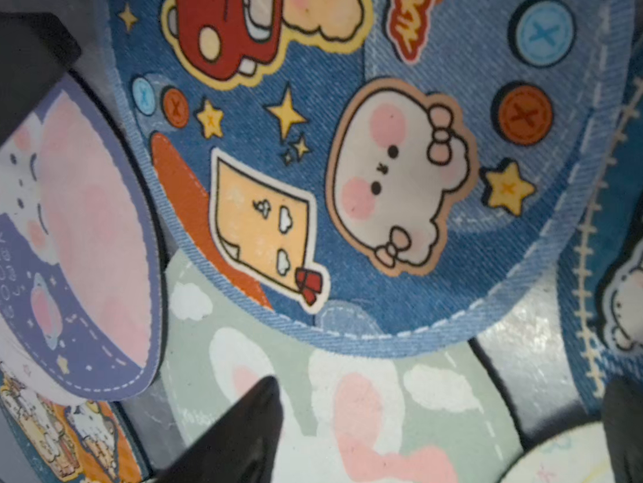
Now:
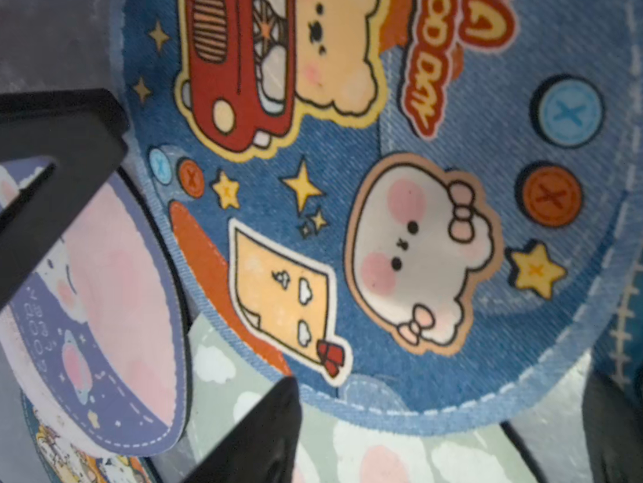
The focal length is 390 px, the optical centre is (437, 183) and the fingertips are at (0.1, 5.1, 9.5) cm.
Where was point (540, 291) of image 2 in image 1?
[510, 208]
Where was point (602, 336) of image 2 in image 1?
[565, 251]
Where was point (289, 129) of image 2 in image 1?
[275, 56]
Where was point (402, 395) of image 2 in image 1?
[376, 318]
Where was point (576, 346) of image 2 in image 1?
[541, 260]
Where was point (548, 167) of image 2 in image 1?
[522, 87]
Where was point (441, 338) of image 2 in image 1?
[416, 259]
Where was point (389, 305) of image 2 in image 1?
[368, 228]
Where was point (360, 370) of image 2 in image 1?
[337, 296]
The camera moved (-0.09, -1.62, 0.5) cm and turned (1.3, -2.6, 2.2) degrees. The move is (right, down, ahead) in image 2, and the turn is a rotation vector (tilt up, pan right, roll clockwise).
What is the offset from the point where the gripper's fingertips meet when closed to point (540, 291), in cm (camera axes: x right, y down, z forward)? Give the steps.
Same point in image 1: (510, 208)
Lens distortion: small
Without the rotation = (510, 208) rotated by (-1.3, 2.6, -2.2) degrees = (530, 214)
Disparity in y = 214 - 291 = -77 px
Pixels from centre = 214 - 183 = 31 px
Depth = (focal length × move down - pixels from centre × move ahead) / disparity = (390 × (-1.62) - 31 × 0.5) / (-77) = (-631.8 - 15.5) / (-77) = -647.3 / (-77) = 8.4 cm
Right of the camera = (x - centre x) × depth / focal length = (540 - 437) × 8.4 / 390 = 2.2 cm
Down from the camera = (y - centre y) × depth / focal length = (291 - 183) × 8.4 / 390 = 2.3 cm
From the fingertips = (right, down, depth) - fingertips = (2.2, 2.3, 8.4) - (0.1, 5.1, 9.5) = (2.1, -2.8, -1.1) cm
Between the fingers? no
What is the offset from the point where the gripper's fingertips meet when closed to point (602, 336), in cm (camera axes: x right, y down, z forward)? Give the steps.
Same point in image 1: (565, 251)
Lens distortion: small
Without the rotation = (565, 251) rotated by (-1.3, 2.6, -2.2) degrees = (588, 256)
Disparity in y = 256 - 336 = -80 px
Pixels from centre = 256 - 183 = 73 px
Depth = (focal length × move down - pixels from centre × move ahead) / disparity = (390 × (-1.62) - 73 × 0.5) / (-80) = (-631.8 - 36.5) / (-80) = -668.3 / (-80) = 8.4 cm
Right of the camera ≈ 3.5 cm
Down from the camera ≈ 3.1 cm
From the fingertips = (right, down, depth) - fingertips = (3.5, 3.1, 8.4) - (0.1, 5.1, 9.5) = (3.4, -2.0, -1.1) cm
Between the fingers? no
